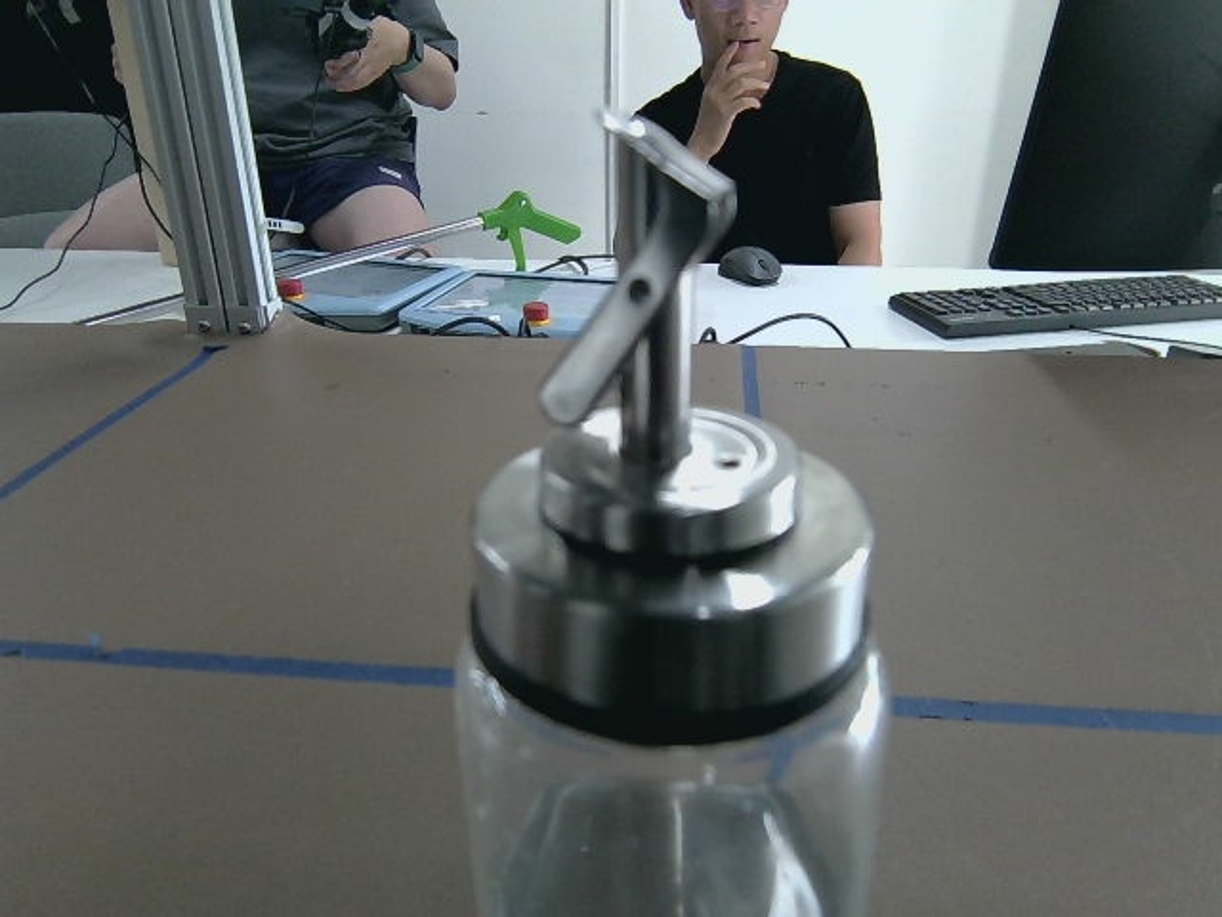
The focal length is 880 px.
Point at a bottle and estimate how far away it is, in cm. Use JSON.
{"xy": [673, 692], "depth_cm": 9.5}
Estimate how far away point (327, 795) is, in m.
0.281
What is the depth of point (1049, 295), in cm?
111.7
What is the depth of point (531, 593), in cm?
9.8
